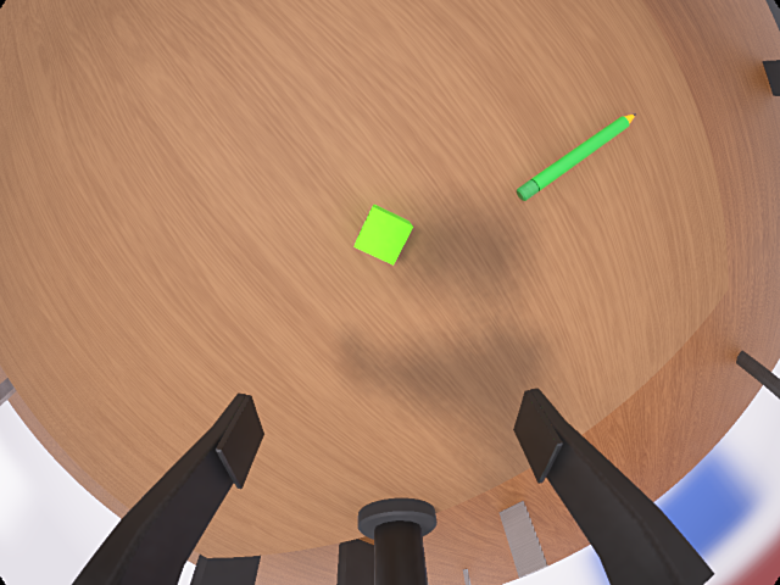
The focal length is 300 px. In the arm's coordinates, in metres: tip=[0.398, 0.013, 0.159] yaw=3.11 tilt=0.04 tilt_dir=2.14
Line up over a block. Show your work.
Block: pixel (383, 234)
Going straight down, the gripper lands at: (383, 304)
Offset right in the picture ≈ 0.001 m
Offset up in the picture ≈ 0.047 m
Picture right, in the arm's axes = (cos(yaw), sin(yaw)) = (cos(3.11), sin(3.11)) = (-1.000, 0.032)
Picture up, in the arm's axes = (-sin(yaw), cos(yaw)) = (-0.032, -1.000)
Move = offset right × picture right + offset up × picture up = 0.001 × (-1.000, 0.032) + 0.047 × (-0.032, -1.000) = (-0.003, -0.047) m
Goal = tip + move = (0.398, 0.013) + (-0.003, -0.047) = (0.395, -0.034) m
Distance to move = √((-0.003)² + (-0.047)²) = 0.047 m
Lined up to begin with (within 0.02 m)? 0.047 ≥ 0.02, so no
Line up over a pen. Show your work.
Pen: pixel (573, 157)
Going straight down, the gripper lands at: (383, 304)
Offset right in the picture ≈ 0.115 m
Offset up in the picture ≈ 0.096 m
Picture right, in the arm's axes = (cos(yaw), sin(yaw)) = (cos(3.11), sin(3.11)) = (-1.000, 0.032)
Picture up, in the arm's axes = (-sin(yaw), cos(yaw)) = (-0.032, -1.000)
Move = offset right × picture right + offset up × picture up = 0.115 × (-1.000, 0.032) + 0.096 × (-0.032, -1.000) = (-0.118, -0.092) m
Goal = tip + move = (0.398, 0.013) + (-0.118, -0.092) = (0.280, -0.079) m
Distance to move = √((-0.118)² + (-0.092)²) = 0.150 m
Lined up to begin with (within 0.02 m)? 0.150 ≥ 0.02, so no
